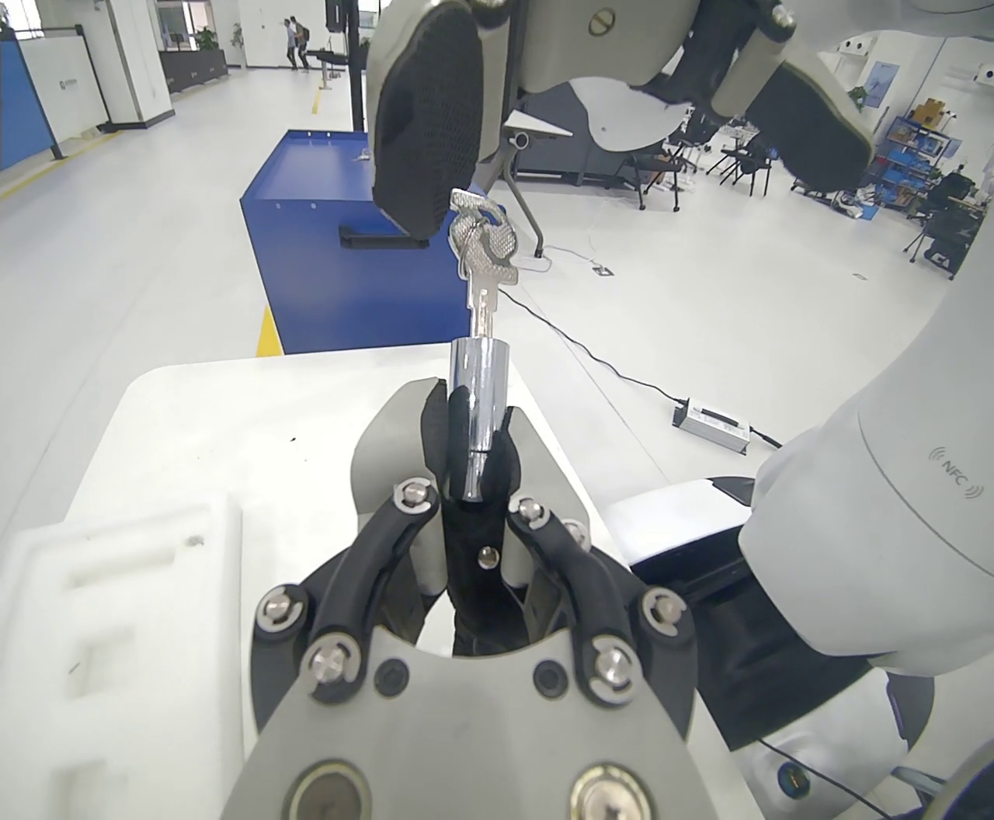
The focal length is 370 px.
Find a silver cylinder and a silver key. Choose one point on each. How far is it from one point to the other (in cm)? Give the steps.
Silver cylinder: at (477, 359), depth ≈ 11.4 cm
Silver key: at (481, 234), depth ≈ 12.7 cm
Difference across the image ≈ 4.5 cm
Depth difference = 12.7 - 11.4 = 1.3 cm
Distance = √(difference across the image² + depth difference²) = √(4.5² + 1.3²) = 4.7 cm
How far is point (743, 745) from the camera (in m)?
0.486
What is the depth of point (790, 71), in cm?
9.4
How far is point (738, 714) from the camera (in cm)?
53.9
